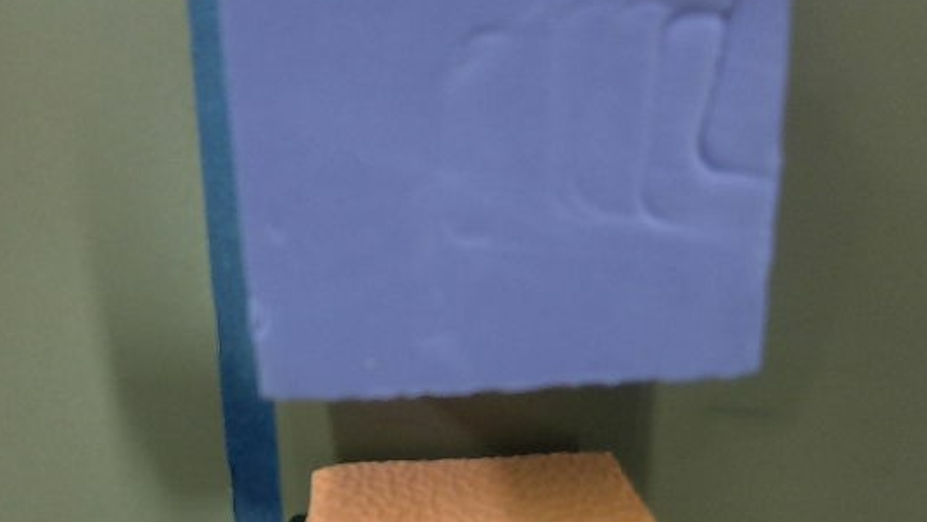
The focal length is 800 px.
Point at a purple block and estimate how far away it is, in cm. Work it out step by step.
Position in the image: (507, 153)
Edge pixels: (236, 173), (778, 173)
Apparent size = 778 − 236 = 542 px
True size ≈ 5.9 cm
Depth = focal length × true size / apparent size = 800 × 5.9 / 542 = 8.7 cm
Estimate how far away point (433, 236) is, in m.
0.088
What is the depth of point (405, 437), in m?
0.159
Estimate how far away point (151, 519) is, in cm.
16.3
